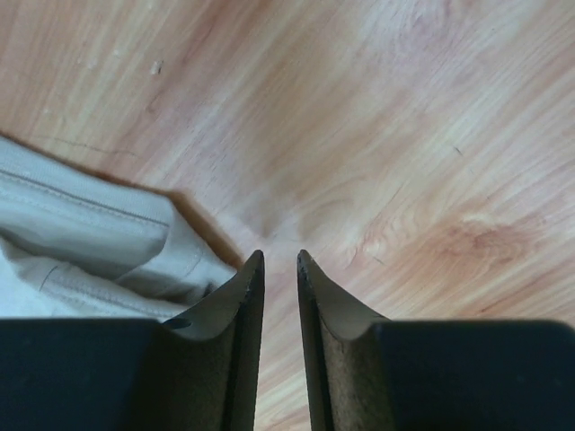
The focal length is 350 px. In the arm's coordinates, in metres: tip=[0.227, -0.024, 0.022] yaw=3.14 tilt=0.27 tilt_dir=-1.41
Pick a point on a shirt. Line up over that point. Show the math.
Shirt: at (81, 260)
Going straight down, the gripper lands at: (282, 245)
Error right in the image ≈ -0.094 m
Error up in the image ≈ -0.008 m
Image right, in the arm's axes = (cos(yaw), sin(yaw)) = (cos(3.14), sin(3.14)) = (-1.000, 0.002)
Image up, in the arm's axes = (-sin(yaw), cos(yaw)) = (-0.002, -1.000)
Move = error right × image right + error up × image up = -0.094 × (-1.000, 0.002) + (-0.008) × (-0.002, -1.000) = (0.094, 0.008) m
Target = tip + move = (0.227, -0.024) + (0.094, 0.008) = (0.321, -0.016) m
Length of the move = √(0.094² + 0.008²) = 0.094 m
Lined up already (within 0.02 m)? 0.094 ≥ 0.02, so no
